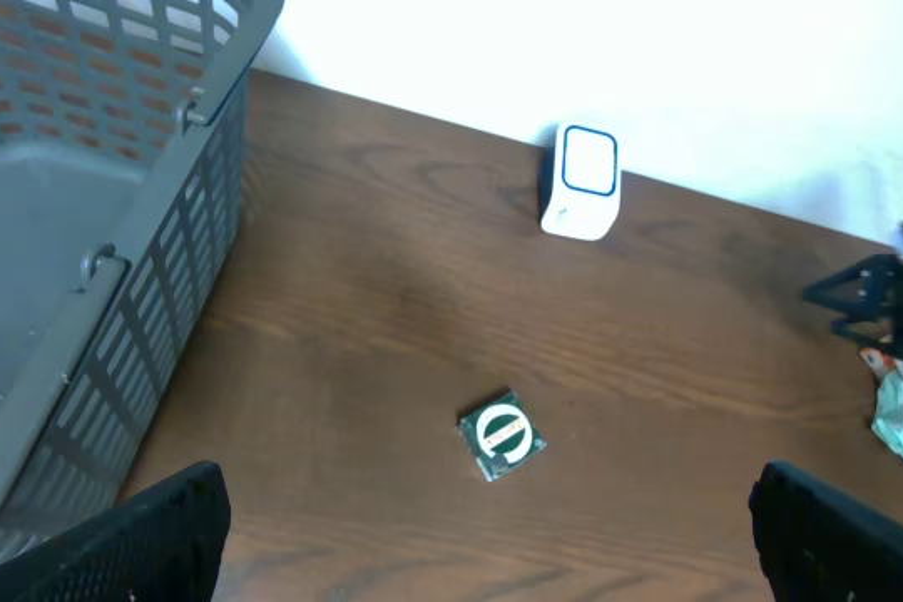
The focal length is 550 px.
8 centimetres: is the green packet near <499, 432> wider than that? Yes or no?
no
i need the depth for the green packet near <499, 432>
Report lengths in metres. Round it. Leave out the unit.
0.52
